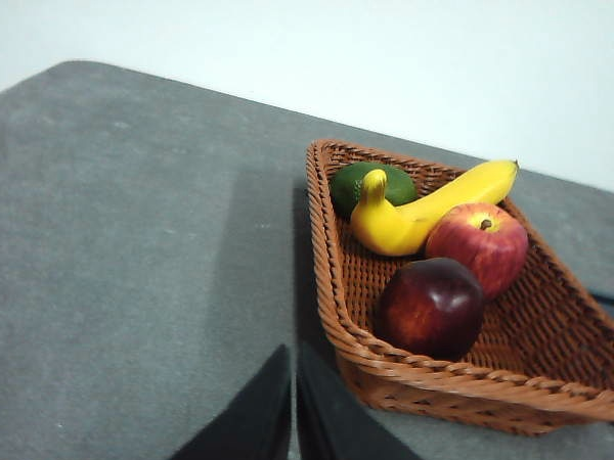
> How much left-right adjustment before the fingers are lined up with the wicker basket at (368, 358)? Answer in centimetres. Roughly is fine.
3 to the right
> side-to-side offset of the red apple from fingertips
Answer in centimetres. Roughly is fine.
13 to the right
> need to line the fingers up with the banana, which way, left or right?
right
> Must the end effector translate rightward to align with the plum? Reply YES or NO.
YES.
> If we only count the gripper's forward direction, how far is the banana from the fingertips? Answer in centimetres. Roughly is fine. Just the number.
27
